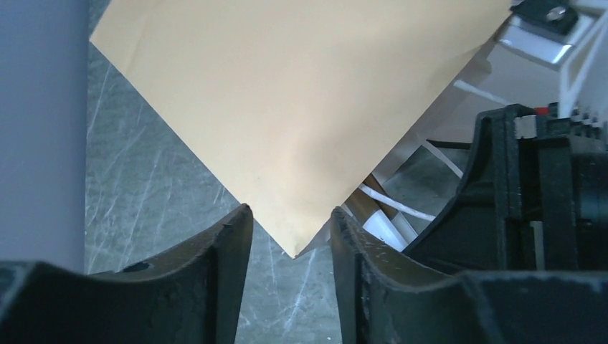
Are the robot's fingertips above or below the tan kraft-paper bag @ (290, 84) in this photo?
In the photo, the robot's fingertips are below the tan kraft-paper bag @ (290, 84).

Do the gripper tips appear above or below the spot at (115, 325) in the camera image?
The gripper tips appear above the spot at (115, 325) in the camera image.

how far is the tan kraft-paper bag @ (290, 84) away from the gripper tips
9.8 centimeters in a straight line.

